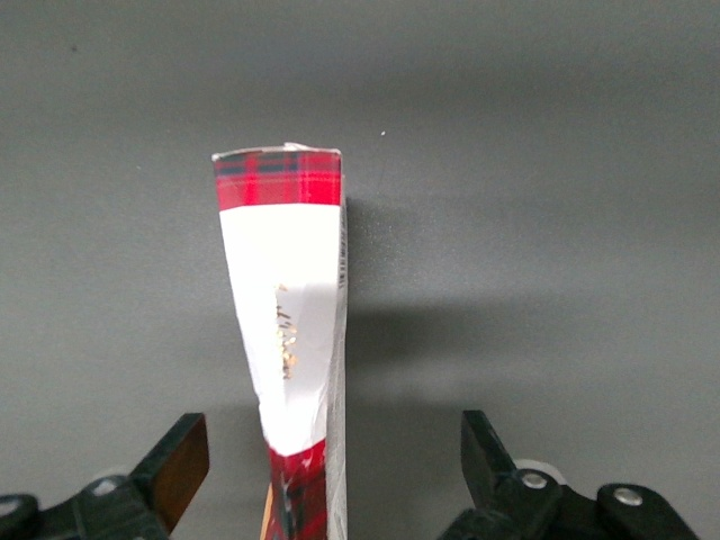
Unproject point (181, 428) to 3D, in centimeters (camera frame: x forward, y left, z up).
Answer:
(13.4, 5.6, -4.7)

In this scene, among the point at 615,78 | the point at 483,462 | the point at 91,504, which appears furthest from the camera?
the point at 615,78

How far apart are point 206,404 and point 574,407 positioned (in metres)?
0.20

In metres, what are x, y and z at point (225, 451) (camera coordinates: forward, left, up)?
(0.243, 0.077, -0.098)

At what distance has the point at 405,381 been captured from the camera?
24.2cm

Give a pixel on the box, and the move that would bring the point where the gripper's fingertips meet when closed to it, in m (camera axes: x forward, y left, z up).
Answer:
[290, 339], offset (-0.025, 0.011, 0.032)

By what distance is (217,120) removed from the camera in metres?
0.24

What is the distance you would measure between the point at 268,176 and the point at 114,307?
6.45 inches

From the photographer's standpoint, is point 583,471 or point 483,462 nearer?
point 483,462

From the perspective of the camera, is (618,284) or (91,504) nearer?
(91,504)

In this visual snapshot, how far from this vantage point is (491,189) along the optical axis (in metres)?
0.24

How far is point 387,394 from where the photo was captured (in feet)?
0.79

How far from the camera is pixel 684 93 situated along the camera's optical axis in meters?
0.24

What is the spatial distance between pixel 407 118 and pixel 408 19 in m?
0.06

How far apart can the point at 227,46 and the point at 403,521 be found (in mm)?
282

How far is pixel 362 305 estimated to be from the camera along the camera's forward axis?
242 millimetres

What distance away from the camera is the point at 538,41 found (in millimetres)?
239

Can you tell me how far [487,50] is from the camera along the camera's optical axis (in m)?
0.24
